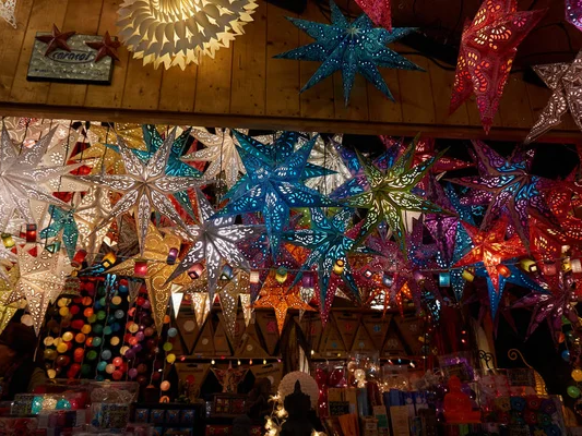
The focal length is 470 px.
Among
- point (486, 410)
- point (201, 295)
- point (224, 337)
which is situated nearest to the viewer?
point (486, 410)

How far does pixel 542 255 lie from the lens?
4458 mm

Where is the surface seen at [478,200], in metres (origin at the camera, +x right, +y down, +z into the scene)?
(1.65, -0.16, 4.13)

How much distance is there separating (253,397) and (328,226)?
9.09 ft

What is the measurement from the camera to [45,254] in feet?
14.5

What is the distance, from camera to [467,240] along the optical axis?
4537 millimetres

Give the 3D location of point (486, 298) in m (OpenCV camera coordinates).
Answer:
(2.87, 1.18, 6.90)

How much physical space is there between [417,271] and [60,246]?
3.40 m

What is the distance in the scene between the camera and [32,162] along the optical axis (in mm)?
3267

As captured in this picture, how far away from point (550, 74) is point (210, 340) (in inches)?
274

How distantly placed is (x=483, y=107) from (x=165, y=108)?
6.43 feet

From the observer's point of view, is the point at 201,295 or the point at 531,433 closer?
the point at 531,433

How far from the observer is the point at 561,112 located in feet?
9.32

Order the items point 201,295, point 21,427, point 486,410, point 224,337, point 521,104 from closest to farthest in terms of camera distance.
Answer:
point 21,427, point 521,104, point 486,410, point 201,295, point 224,337

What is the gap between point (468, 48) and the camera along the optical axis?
2547 millimetres

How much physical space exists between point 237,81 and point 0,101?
1.53 m

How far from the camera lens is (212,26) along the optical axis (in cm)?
257

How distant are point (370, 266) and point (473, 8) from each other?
2536 mm

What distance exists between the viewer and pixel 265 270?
4.52 meters

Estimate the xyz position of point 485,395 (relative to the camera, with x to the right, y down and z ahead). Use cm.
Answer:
(173, 158, 419)

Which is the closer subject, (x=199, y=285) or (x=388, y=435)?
(x=388, y=435)

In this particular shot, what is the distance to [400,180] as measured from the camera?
316 cm

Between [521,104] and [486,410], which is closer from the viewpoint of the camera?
[521,104]
